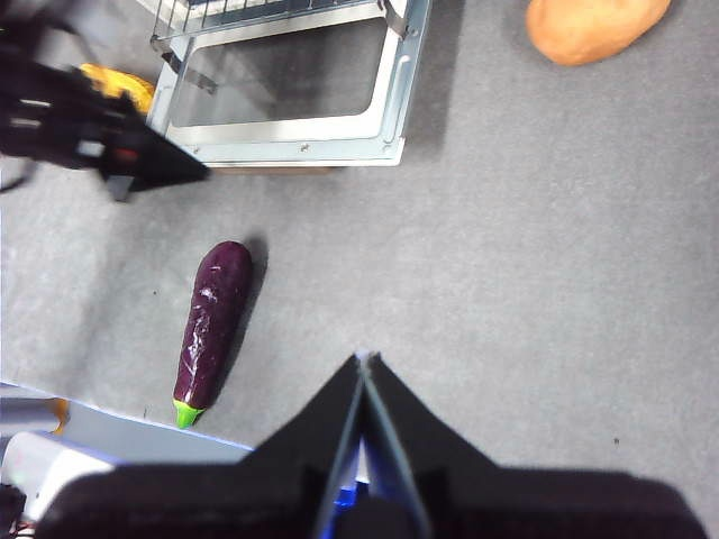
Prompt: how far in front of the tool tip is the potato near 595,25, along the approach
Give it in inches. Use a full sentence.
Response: Moving straight along its axis, the tool tip reaches the level of the potato near 595,25 after 9.6 inches.

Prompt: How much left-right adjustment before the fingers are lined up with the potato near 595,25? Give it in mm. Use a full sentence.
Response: The arm's lateral step to align the jaws with the potato near 595,25 is 146 millimeters to the right.

